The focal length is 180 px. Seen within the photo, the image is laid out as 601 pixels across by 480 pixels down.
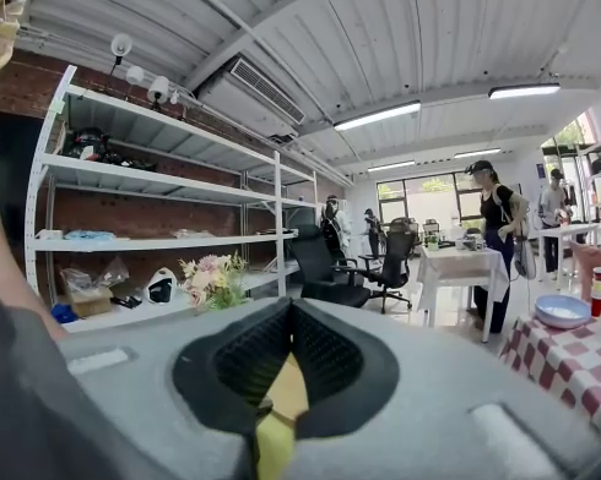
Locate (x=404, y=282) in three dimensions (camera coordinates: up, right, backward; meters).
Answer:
(-0.570, 1.323, -2.260)

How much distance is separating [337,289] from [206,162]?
2066mm

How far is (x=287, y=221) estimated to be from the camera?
10.687ft

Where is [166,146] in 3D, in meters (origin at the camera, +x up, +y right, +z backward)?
(0.855, -1.282, -1.362)

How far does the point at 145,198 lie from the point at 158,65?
165.6 centimetres

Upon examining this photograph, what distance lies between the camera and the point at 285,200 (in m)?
2.256

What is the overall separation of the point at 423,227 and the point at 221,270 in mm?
6319

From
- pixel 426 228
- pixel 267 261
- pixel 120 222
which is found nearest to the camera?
pixel 120 222

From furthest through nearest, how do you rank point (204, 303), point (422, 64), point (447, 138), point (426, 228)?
1. point (426, 228)
2. point (447, 138)
3. point (422, 64)
4. point (204, 303)

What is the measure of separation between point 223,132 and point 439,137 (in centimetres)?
473.4

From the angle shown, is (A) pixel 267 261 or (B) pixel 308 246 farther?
(A) pixel 267 261

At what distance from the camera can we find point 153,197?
4.874ft

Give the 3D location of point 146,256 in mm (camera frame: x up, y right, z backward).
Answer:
(-209, -1441, -1450)

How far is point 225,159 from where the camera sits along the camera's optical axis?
6.181ft

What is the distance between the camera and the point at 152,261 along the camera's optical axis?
4.940 ft

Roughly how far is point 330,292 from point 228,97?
2435 millimetres

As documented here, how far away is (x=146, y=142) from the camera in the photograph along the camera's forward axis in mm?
1217

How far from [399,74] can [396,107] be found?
45.7 cm

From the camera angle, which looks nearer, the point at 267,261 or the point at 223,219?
the point at 223,219

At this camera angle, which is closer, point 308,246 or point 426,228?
point 308,246

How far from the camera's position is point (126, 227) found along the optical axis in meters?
1.298

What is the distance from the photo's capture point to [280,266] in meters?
2.175

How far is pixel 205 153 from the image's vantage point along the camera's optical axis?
5.409ft
